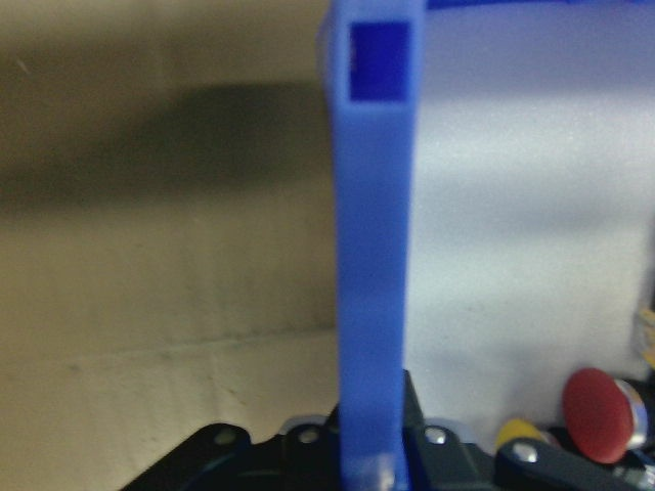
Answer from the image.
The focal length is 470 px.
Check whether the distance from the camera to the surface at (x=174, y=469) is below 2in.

No

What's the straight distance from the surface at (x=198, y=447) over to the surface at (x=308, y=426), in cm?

2.7cm

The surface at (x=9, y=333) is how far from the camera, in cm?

25.3cm

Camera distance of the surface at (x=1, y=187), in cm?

22.7cm

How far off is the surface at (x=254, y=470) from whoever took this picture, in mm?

101mm

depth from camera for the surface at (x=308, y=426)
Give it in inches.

4.7in

